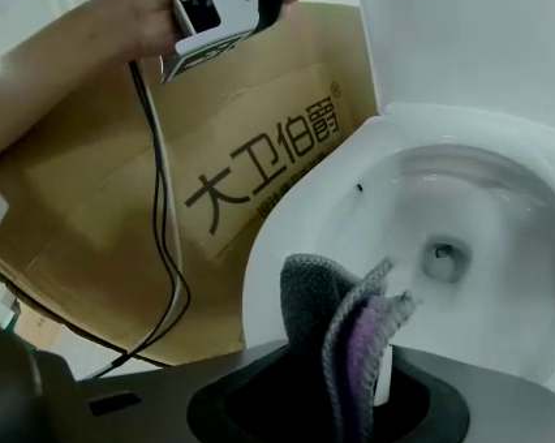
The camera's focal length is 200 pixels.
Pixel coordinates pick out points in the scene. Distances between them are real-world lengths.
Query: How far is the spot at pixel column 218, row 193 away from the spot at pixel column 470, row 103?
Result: 39.4 centimetres
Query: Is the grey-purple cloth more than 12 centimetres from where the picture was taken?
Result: no
